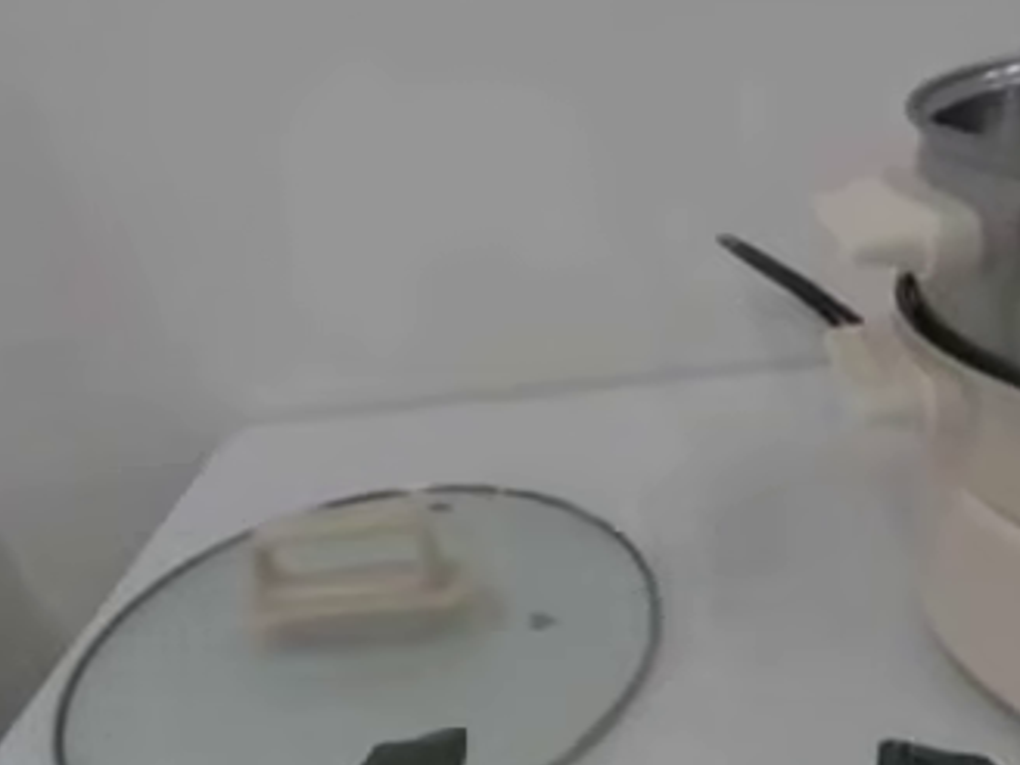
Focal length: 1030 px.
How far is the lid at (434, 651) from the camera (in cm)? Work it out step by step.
Real size ≈ 27.8 cm
Opposite edges: (56, 731), (658, 605)
Apparent size = √((658 − 56)² + (731 − 605)²) = 615 px
Distance from the camera = focal length × real size ÷ apparent size = 1030 × 27.8 ÷ 615 = 46.6 cm
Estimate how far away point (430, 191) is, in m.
0.651
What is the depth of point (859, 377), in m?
0.386
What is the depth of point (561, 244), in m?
0.670
